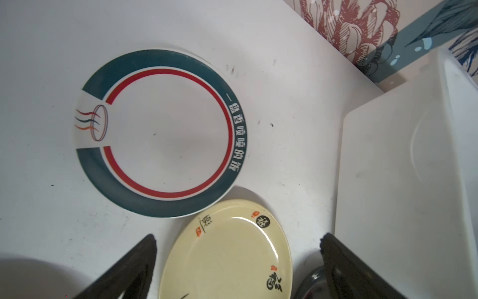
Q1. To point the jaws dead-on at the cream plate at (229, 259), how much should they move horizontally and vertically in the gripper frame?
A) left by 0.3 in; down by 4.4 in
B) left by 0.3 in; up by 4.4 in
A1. A

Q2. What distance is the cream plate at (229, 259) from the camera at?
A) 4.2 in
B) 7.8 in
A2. B

